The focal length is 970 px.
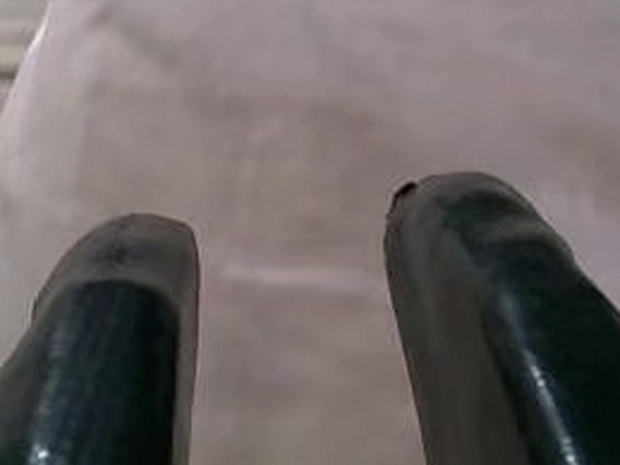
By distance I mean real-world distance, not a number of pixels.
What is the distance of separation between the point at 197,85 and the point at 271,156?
0.037m

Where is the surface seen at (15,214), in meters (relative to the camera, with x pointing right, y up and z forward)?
(-0.083, 0.005, 0.264)

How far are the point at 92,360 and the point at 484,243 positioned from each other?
0.034m

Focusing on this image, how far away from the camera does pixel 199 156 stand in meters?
0.255

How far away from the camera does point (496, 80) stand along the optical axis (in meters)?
0.254

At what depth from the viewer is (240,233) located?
9.43 inches

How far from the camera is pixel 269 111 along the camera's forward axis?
0.853ft

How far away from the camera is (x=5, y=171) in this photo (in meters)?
0.282

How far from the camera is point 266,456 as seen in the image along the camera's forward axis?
0.677 feet

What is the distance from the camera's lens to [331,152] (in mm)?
249

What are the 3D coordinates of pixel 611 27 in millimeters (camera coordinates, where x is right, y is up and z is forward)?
(82, 56, 259)

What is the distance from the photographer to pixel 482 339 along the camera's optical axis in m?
0.071

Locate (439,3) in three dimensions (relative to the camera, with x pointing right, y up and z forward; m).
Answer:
(0.037, 0.066, 0.273)

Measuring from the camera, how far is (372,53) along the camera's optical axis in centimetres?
26.6
